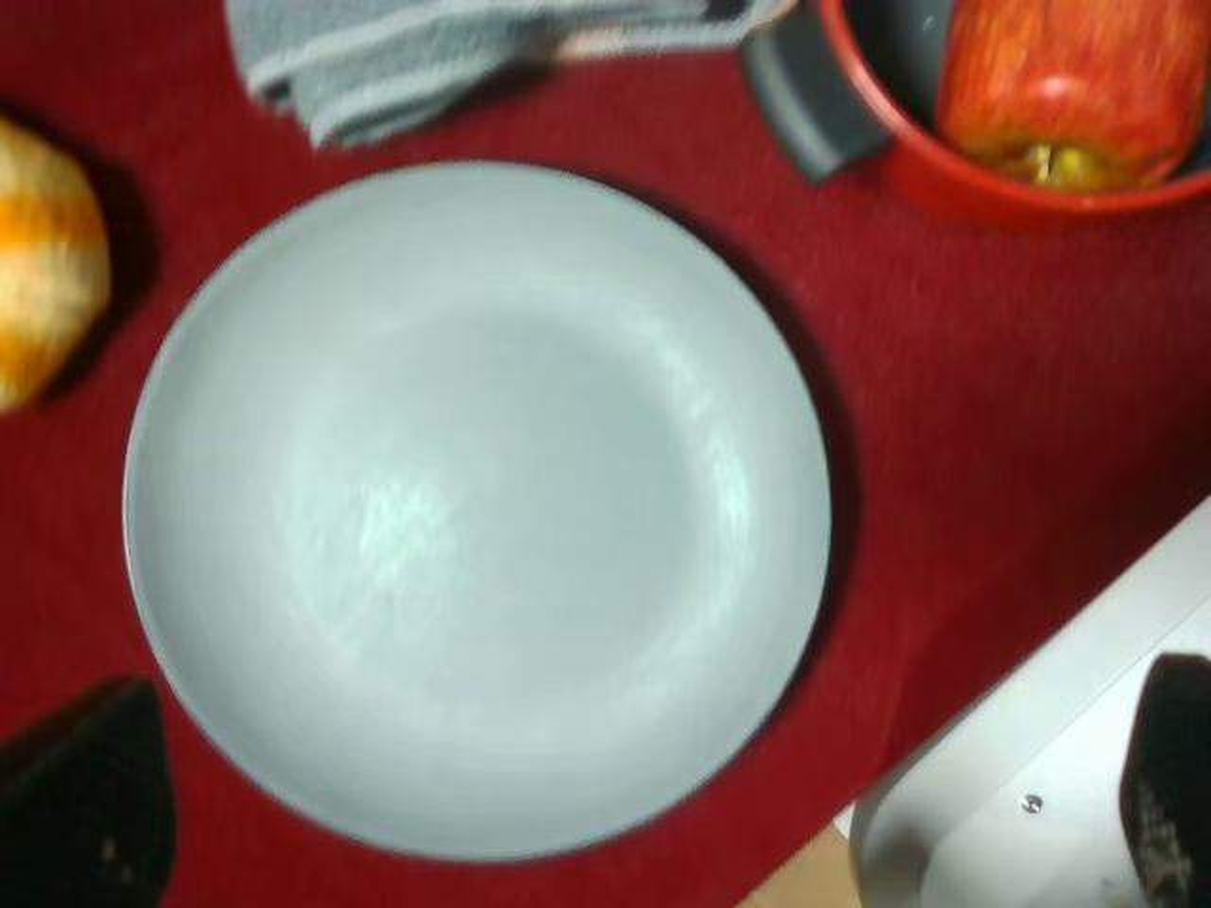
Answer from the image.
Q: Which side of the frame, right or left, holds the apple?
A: right
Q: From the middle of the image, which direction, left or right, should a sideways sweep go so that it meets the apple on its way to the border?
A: right
